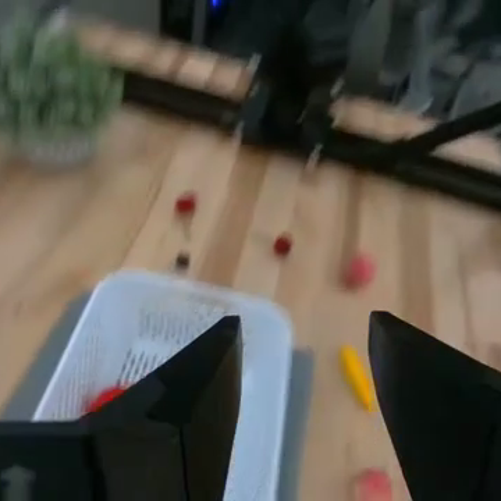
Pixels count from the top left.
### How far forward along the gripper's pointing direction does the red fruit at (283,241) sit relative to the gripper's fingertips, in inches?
around 14.6 inches

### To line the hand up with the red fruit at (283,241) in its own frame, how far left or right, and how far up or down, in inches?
right by 0.5 inches and down by 3.9 inches

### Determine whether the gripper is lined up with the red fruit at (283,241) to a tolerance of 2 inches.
no

